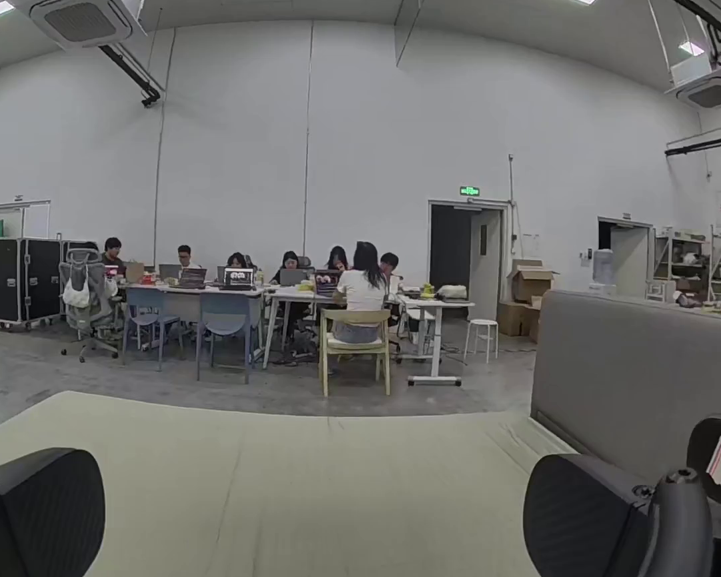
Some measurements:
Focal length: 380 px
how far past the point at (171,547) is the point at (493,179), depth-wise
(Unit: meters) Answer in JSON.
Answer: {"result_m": 5.81}
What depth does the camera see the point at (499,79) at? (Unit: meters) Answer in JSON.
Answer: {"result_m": 6.27}
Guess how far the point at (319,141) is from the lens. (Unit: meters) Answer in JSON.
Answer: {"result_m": 5.97}
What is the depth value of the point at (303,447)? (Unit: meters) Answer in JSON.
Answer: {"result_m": 1.14}
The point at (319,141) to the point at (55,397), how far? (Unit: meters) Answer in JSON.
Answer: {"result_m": 5.63}
